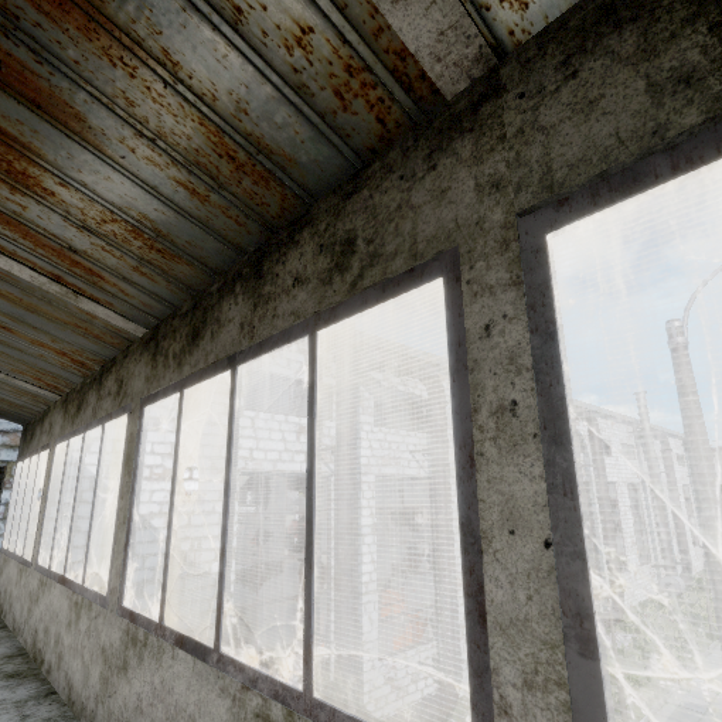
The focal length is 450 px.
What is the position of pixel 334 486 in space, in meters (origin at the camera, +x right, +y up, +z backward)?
(-0.66, -3.26, -11.60)

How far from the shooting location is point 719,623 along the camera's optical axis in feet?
20.0

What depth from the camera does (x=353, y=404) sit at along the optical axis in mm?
12048

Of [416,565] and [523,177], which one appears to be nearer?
[523,177]

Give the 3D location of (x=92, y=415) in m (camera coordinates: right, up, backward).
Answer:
(-2.68, -0.56, -4.60)

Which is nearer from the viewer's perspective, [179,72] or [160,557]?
[179,72]

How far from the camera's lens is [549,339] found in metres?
1.17

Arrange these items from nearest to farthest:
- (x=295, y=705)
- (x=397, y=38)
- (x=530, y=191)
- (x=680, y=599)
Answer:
1. (x=530, y=191)
2. (x=397, y=38)
3. (x=295, y=705)
4. (x=680, y=599)

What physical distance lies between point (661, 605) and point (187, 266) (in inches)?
1214

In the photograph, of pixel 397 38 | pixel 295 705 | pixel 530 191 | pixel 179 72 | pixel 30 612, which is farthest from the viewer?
pixel 30 612

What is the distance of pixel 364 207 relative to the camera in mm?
1874

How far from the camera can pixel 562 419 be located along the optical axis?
1107mm

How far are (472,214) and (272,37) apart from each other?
92 cm

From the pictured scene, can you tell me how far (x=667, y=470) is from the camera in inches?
1257

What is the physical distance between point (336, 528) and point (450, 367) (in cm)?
1067

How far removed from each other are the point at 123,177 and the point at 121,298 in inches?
51.2

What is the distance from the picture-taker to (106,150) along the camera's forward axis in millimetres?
2203

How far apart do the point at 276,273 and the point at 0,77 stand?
1.35 metres

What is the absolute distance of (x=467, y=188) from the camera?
1.48m

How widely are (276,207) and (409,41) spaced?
3.29 feet

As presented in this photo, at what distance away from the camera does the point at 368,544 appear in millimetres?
12945

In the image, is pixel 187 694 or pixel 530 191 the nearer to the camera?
pixel 530 191

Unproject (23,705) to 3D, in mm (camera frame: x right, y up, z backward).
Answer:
(-2692, -2761, -3577)
